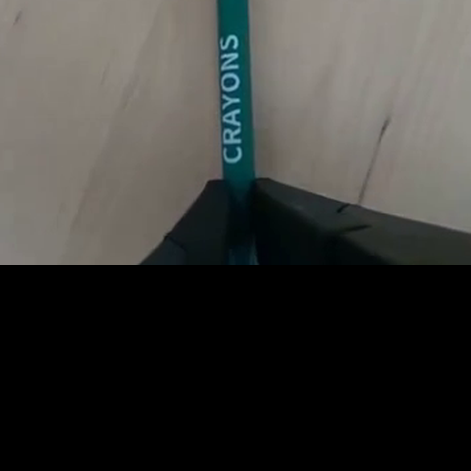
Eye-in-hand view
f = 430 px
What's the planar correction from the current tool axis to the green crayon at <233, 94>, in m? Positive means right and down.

-0.005, -0.032

